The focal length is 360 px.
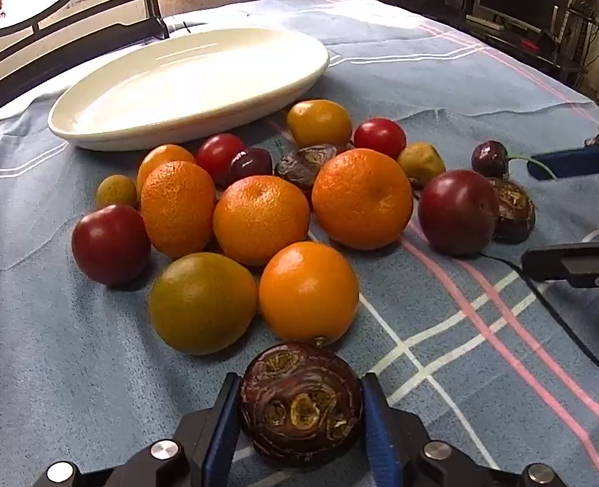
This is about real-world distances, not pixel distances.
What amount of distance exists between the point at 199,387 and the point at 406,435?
0.077 metres

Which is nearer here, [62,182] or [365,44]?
[62,182]

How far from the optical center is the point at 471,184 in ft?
0.478

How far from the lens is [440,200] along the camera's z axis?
0.149m

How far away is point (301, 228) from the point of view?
0.486ft

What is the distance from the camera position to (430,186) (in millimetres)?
156

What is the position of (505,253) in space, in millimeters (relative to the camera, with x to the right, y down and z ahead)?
(105, 2, 161)

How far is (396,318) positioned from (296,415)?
6.1 centimetres

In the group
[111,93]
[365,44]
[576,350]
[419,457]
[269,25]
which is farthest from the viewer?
[269,25]

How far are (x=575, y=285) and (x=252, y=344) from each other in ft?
0.453

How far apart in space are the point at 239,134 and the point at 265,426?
0.203m

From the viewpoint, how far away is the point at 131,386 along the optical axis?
0.390 feet

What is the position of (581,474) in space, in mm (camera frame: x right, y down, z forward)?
(109, 81, 80)

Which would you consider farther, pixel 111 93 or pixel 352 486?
pixel 111 93

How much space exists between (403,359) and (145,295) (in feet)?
0.375

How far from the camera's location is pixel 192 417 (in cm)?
8.8

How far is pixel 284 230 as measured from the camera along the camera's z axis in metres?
0.144

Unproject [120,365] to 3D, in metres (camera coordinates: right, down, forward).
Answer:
(-0.073, 0.047, 0.125)

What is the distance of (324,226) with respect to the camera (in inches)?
6.07

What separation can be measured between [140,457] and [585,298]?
0.652 feet

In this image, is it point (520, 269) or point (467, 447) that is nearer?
point (467, 447)

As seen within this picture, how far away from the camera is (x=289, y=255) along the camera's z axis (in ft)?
0.407

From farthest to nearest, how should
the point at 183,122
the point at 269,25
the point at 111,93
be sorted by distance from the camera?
the point at 269,25
the point at 111,93
the point at 183,122
